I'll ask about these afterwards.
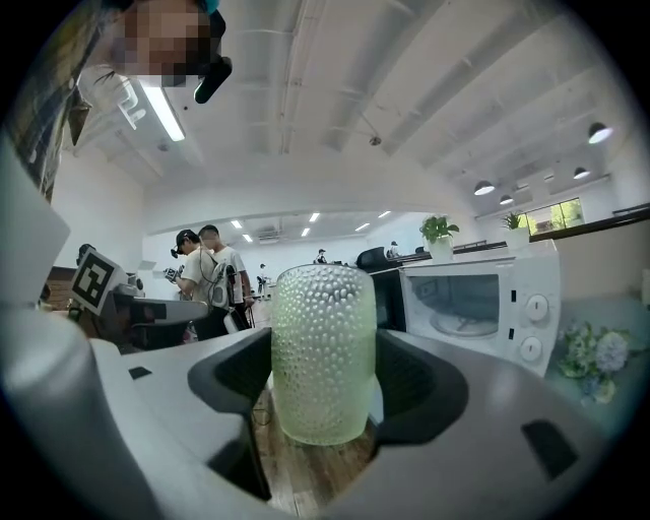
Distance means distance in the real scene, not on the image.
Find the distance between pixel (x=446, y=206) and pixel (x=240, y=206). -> approx 18.5 ft
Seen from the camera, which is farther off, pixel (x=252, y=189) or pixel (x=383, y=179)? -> Pixel (x=383, y=179), it's more distant.
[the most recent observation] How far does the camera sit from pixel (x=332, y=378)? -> Estimated at 0.2 ft.
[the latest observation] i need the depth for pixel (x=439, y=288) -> Depth: 1.8 ft.
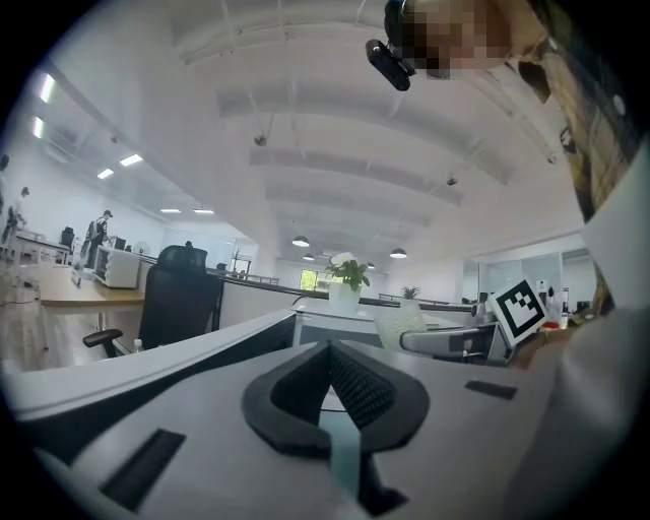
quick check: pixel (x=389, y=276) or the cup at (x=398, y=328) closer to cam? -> The nearer one is the cup at (x=398, y=328).
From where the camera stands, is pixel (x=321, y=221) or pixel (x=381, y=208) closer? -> pixel (x=381, y=208)
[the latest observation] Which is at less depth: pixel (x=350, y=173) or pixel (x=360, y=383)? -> Pixel (x=360, y=383), I think.
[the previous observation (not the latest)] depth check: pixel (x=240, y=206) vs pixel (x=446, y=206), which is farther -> I think pixel (x=446, y=206).
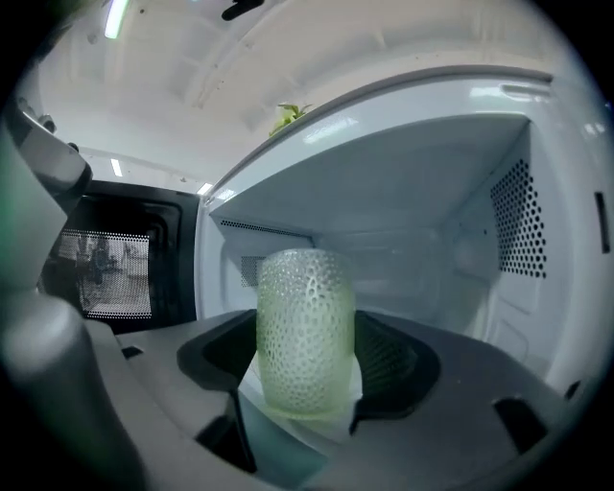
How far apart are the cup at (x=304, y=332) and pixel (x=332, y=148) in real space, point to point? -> It comes to 0.3 ft.
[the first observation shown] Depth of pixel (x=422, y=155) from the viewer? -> Maybe 10.4 ft.
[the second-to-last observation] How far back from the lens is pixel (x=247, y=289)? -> Roughly 2.7 ft.
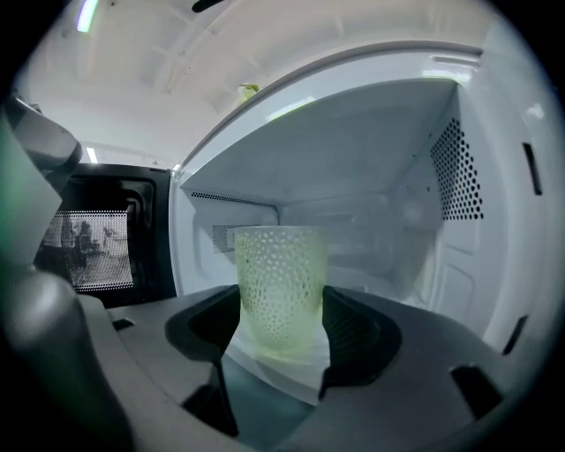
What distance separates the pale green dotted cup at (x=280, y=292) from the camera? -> That's 0.2 ft.
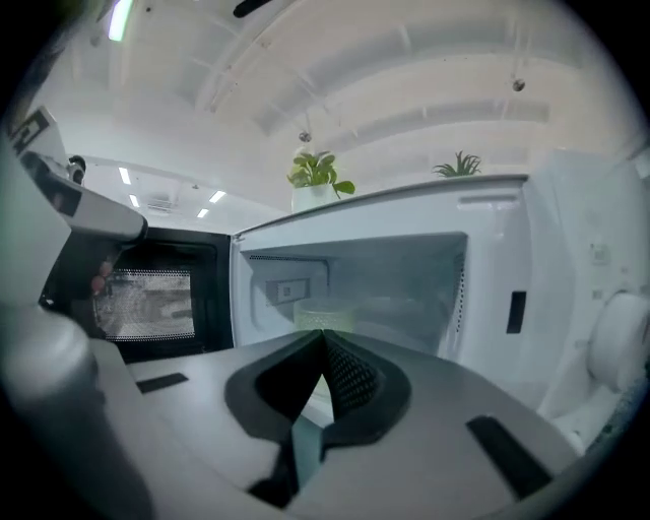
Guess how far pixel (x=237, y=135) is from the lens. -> It's roughly 6.9 ft from the lens.
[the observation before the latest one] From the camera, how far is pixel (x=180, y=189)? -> 0.5 ft or so.
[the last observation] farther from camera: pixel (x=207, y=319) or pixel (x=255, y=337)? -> Pixel (x=255, y=337) is more distant.
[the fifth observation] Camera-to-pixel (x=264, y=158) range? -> Approximately 8.7 ft.
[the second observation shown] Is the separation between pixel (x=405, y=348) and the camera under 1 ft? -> Yes
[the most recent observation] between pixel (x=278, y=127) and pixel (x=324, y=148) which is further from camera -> Pixel (x=324, y=148) lies farther out.
